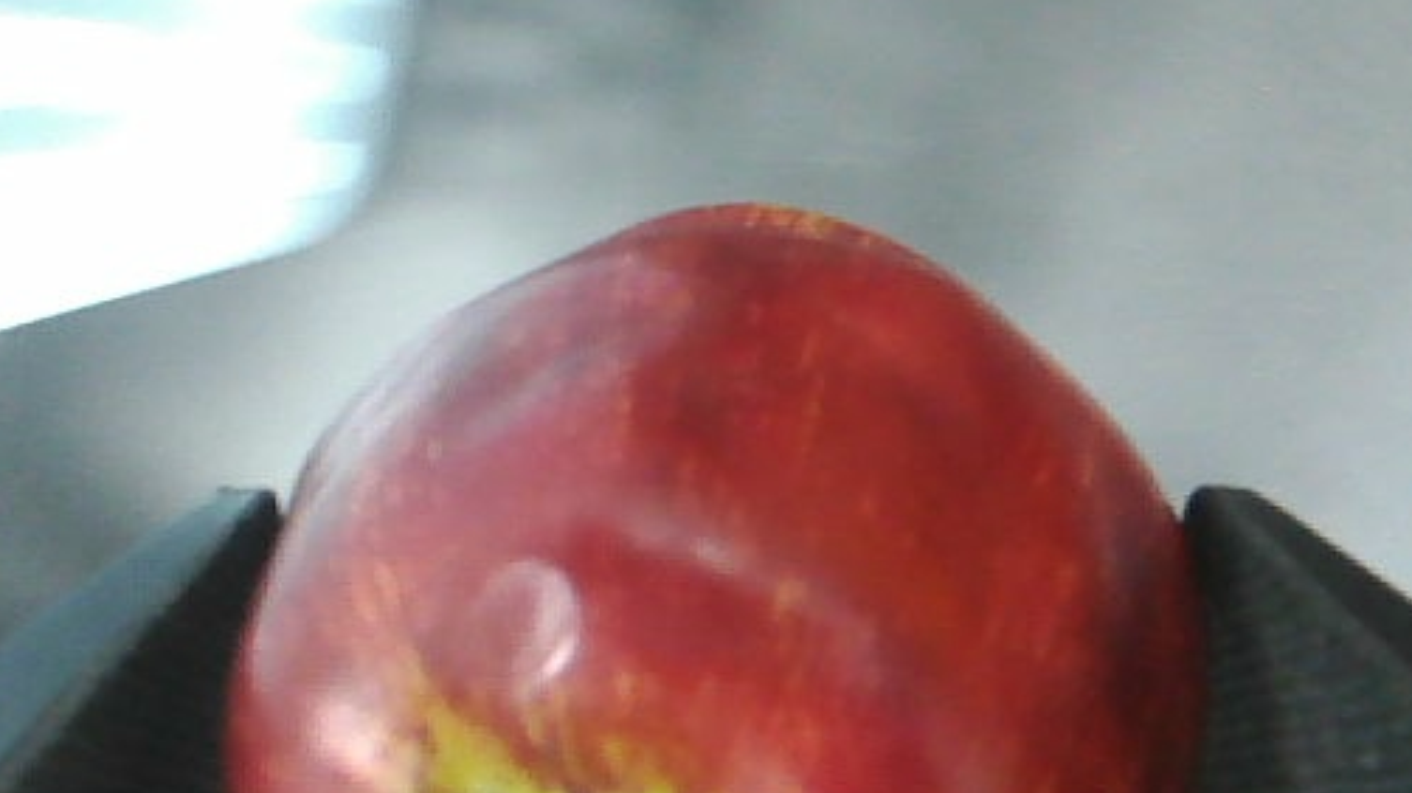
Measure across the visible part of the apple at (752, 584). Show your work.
Physical size ≈ 6.8 cm
Edges: (265, 584), (1191, 584)
Size in the image = 1191 - 265 = 926 px
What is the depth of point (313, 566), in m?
0.094
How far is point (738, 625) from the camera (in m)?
0.088
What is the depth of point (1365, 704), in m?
0.090
